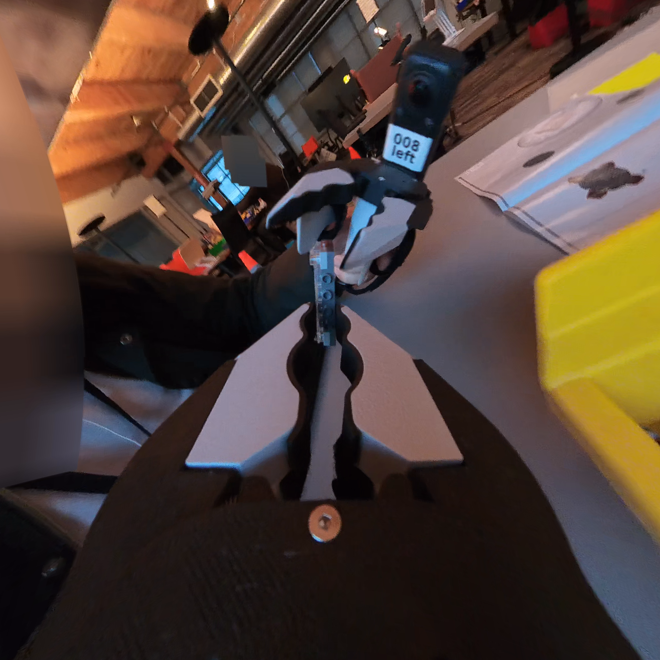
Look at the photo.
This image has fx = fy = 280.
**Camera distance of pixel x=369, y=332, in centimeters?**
10.9 cm

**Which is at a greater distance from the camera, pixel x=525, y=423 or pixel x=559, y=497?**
Pixel x=525, y=423

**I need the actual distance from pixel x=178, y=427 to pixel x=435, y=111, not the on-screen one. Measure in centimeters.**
26.9 cm

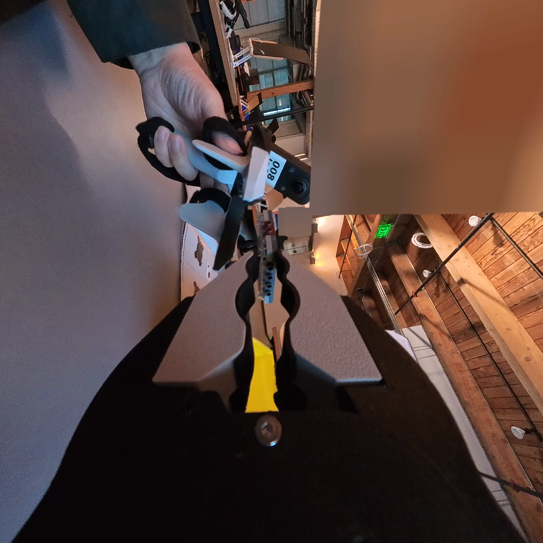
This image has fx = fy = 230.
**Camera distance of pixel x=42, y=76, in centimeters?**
17.1 cm

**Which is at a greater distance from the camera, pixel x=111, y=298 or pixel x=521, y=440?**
Pixel x=521, y=440

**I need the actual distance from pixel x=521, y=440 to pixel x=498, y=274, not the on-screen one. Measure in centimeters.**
214.2 cm

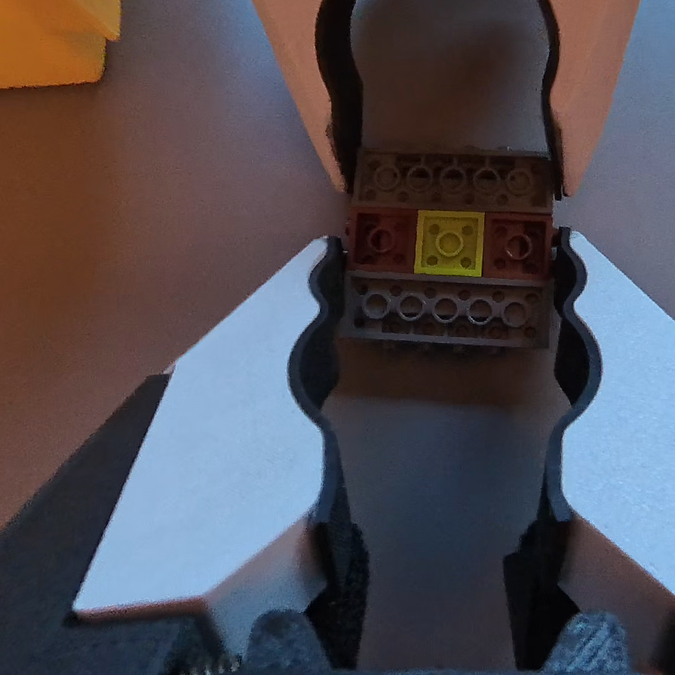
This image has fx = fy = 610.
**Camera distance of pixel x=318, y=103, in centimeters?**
13.6 cm

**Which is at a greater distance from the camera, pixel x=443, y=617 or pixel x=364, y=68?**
Pixel x=364, y=68

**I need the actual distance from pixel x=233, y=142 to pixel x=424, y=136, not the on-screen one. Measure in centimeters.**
5.2 cm

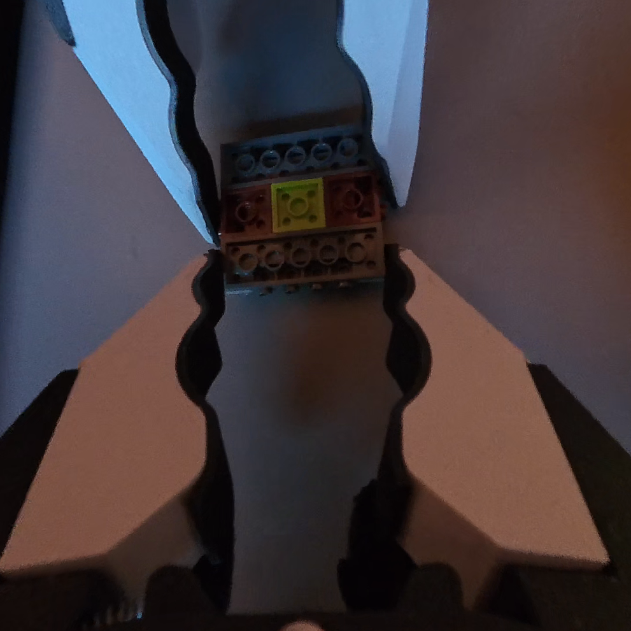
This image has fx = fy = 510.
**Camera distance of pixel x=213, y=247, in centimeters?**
16.7 cm

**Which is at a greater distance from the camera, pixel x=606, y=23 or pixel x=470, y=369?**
Pixel x=606, y=23

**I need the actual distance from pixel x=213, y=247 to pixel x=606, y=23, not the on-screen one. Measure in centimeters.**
14.1 cm

